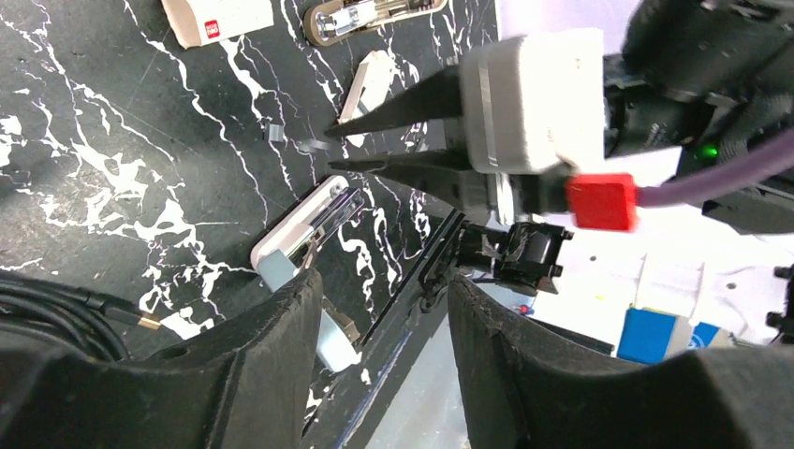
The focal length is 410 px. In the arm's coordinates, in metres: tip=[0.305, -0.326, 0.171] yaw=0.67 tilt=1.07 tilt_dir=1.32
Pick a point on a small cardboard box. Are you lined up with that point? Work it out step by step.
Small cardboard box: pixel (208, 21)
Going straight down, the gripper lands at: (164, 211)
Error right in the image ≈ 0.027 m
Error up in the image ≈ 0.101 m
Image right, in the arm's axes = (cos(yaw), sin(yaw)) = (cos(0.67), sin(0.67)) = (0.784, 0.621)
Image up, in the arm's axes = (-sin(yaw), cos(yaw)) = (-0.621, 0.784)
Move = error right * image right + error up * image up = 0.027 * (0.784, 0.621) + 0.101 * (-0.621, 0.784) = (-0.042, 0.096) m
Target = tip + move = (0.305, -0.326) + (-0.042, 0.096) = (0.263, -0.230) m
Length of the move = sqrt((-0.042)^2 + 0.096^2) = 0.105 m
Lined up (within 0.02 m)? 0.105 >= 0.02, so no
